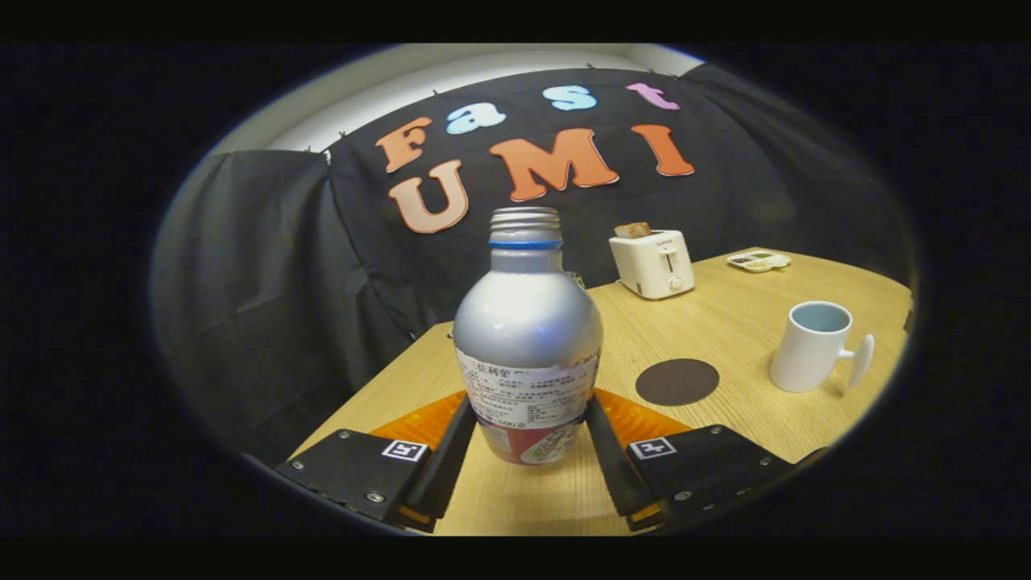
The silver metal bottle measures 6 cm across.
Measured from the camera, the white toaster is 45 cm away.
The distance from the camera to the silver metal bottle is 9 cm.
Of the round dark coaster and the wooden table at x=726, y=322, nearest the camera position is the round dark coaster.
